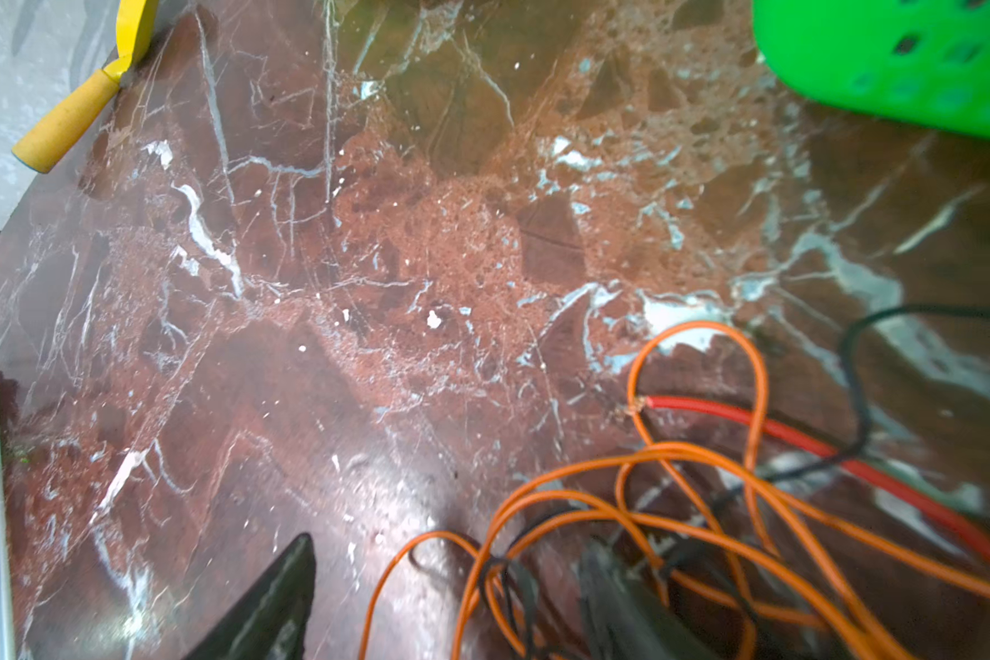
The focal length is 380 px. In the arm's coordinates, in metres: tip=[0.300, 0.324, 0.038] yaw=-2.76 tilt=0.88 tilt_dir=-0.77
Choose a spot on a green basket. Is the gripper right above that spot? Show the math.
Green basket: at (880, 47)
Spot straight below the gripper: (473, 535)
Offset right in the image ≈ 0.102 m
Offset up in the image ≈ 0.091 m
Image right, in the arm's axes = (cos(yaw), sin(yaw)) = (cos(-2.76), sin(-2.76)) = (-0.928, -0.372)
Image up, in the arm's axes = (-sin(yaw), cos(yaw)) = (0.372, -0.928)
Move = offset right * image right + offset up * image up = 0.102 * (-0.928, -0.372) + 0.091 * (0.372, -0.928) = (-0.061, -0.122) m
Goal = tip + move = (0.300, 0.324) + (-0.061, -0.122) = (0.239, 0.202) m
Length of the move = sqrt((-0.061)^2 + (-0.122)^2) = 0.136 m
Lined up (within 0.02 m)? 0.136 >= 0.02, so no
